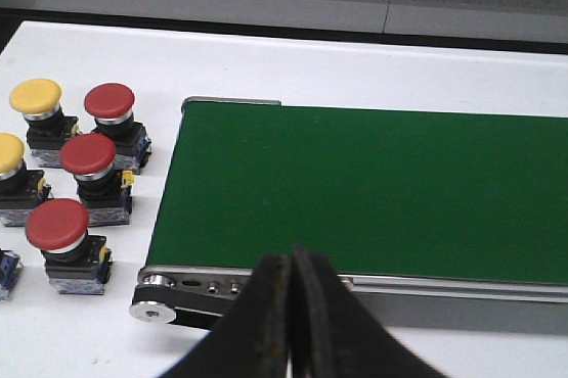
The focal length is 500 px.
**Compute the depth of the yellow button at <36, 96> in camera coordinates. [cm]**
about 39.0cm

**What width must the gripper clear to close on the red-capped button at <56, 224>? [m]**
about 0.036m

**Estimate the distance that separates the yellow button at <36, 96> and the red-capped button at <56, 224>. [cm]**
about 12.7cm

